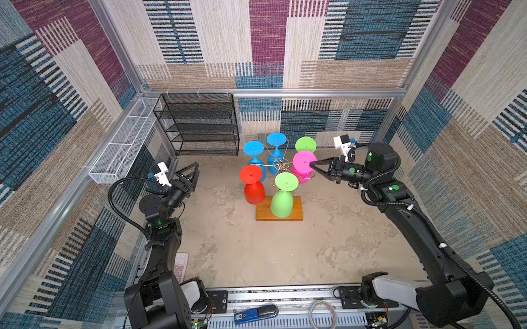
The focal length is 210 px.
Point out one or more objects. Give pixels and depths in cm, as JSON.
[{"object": "gold wire glass rack", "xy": [282, 163], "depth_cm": 73.5}, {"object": "red wine glass", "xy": [251, 175], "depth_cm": 70.2}, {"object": "wooden rack base", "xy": [262, 209], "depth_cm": 96.9}]
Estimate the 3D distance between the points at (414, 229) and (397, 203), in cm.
6.5
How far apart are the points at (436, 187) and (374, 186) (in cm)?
46.4
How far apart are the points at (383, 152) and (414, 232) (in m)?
0.20
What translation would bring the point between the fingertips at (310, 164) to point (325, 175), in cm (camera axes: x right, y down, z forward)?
3.8, 3.5, -3.4
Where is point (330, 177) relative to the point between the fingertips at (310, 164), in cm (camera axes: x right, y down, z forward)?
4.7, 4.1, -4.8
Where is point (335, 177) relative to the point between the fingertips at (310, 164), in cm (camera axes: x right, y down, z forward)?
5.5, 3.8, -6.8
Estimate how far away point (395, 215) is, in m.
0.50
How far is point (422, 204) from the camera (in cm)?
89.0
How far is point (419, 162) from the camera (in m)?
0.90
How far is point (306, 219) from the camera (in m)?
0.95
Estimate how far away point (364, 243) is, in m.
0.88
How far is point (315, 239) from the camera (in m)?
0.90
